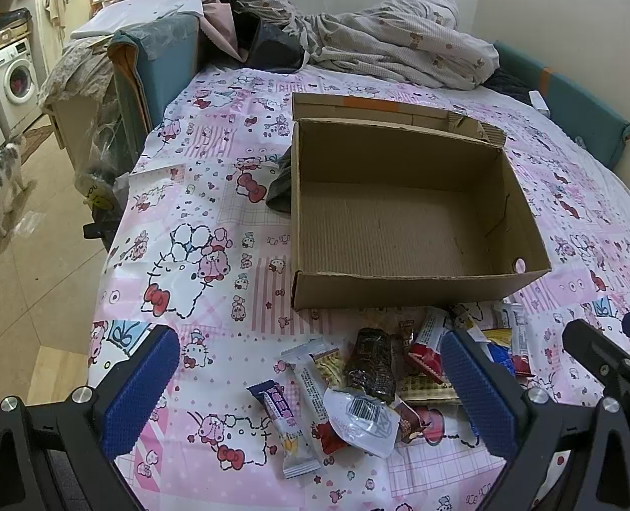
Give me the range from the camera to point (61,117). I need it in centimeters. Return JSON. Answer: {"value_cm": 58.2}
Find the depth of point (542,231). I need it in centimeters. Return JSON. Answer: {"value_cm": 42.2}
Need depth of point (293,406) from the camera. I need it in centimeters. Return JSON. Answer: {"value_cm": 24.8}
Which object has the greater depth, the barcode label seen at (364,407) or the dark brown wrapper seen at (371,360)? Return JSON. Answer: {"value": "dark brown wrapper"}
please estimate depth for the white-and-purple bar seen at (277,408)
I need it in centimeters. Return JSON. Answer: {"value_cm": 23.4}
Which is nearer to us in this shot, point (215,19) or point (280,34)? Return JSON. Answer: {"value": "point (215,19)"}
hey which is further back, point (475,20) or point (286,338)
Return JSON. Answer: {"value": "point (475,20)"}
